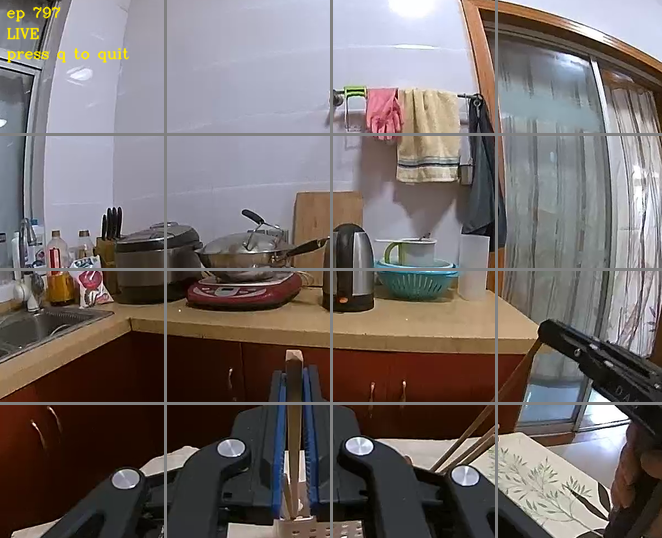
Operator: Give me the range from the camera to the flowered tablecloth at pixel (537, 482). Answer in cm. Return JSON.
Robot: {"estimate_cm": 45.4}
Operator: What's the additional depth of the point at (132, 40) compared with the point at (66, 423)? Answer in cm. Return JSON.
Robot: {"estimate_cm": 73.7}
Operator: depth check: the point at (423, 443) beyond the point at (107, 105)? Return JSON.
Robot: {"estimate": false}
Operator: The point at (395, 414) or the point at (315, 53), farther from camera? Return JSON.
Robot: {"estimate": "point at (315, 53)"}
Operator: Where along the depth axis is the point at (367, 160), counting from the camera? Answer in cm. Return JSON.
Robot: {"estimate_cm": 125.0}
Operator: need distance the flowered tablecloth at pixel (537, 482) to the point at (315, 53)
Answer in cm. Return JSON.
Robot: {"estimate_cm": 154.5}
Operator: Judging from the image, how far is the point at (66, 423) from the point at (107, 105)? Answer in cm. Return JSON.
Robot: {"estimate_cm": 148.7}
